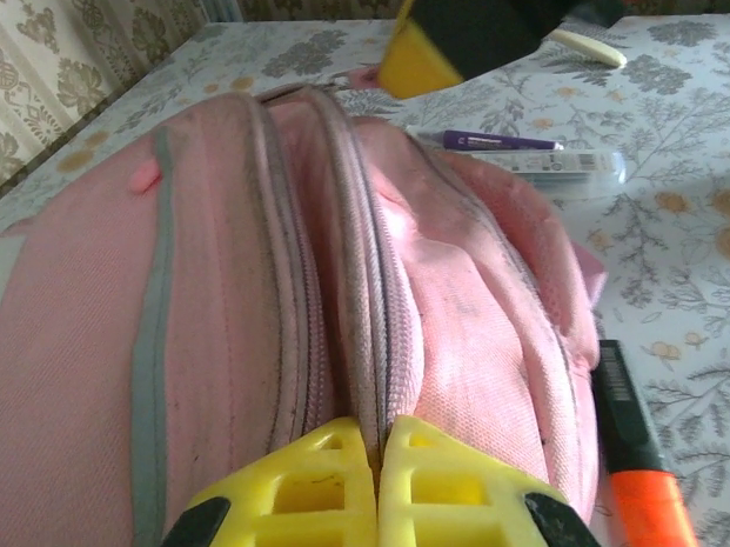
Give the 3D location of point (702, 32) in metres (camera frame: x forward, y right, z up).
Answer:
(0.466, 0.347, 0.248)

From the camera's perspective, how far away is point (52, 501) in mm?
127

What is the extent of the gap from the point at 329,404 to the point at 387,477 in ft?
0.107

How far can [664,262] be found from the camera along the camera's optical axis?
0.294 m

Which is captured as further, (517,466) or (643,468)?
(643,468)

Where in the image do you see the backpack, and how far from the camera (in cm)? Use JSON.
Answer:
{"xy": [223, 288], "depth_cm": 13.4}

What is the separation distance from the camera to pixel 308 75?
537 mm

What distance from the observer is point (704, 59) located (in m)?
0.434

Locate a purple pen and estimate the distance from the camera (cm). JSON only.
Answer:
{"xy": [488, 141], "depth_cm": 38.5}

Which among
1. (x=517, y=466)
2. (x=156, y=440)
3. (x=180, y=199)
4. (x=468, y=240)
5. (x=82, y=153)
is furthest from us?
(x=82, y=153)

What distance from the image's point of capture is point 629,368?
0.793 feet

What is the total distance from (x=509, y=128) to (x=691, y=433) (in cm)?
28.3

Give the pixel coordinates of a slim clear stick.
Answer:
(553, 161)

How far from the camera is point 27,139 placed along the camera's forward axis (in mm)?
510

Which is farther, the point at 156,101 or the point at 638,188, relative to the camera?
the point at 156,101

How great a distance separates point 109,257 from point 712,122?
450 mm

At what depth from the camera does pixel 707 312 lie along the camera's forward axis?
0.877 feet

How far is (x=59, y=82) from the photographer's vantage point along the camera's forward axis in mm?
534

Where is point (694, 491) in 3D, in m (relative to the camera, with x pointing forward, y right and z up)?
(0.211, 0.154, -0.102)

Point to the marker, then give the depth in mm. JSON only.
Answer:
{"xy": [635, 459], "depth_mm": 209}

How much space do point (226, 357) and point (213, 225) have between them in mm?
52
